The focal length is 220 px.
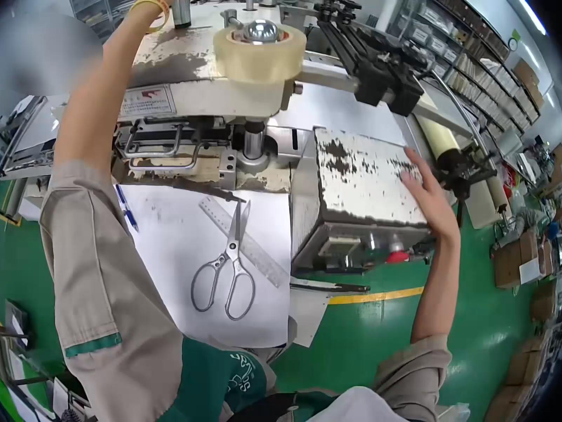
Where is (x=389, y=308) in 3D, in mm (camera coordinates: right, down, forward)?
(796, 695, 1318)

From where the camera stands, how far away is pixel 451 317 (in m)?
0.227

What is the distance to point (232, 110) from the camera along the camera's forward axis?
281mm

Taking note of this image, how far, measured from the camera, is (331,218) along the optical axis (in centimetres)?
24.6

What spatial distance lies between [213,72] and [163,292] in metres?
0.360

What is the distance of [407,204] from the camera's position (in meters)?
0.275

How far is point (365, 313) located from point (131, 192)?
4.728 ft

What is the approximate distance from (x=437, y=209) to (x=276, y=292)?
0.289 m

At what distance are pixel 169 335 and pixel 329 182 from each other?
241 millimetres

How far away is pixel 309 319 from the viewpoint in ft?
3.041

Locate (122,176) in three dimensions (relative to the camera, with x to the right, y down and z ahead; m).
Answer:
(-0.361, -0.080, 0.393)

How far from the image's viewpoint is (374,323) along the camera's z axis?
49.32 inches

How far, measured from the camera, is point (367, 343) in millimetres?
1232

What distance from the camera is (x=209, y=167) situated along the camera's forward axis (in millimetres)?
432

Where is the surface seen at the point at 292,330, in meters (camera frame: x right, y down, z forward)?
(0.040, 0.357, 0.581)

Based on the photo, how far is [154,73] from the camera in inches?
8.97
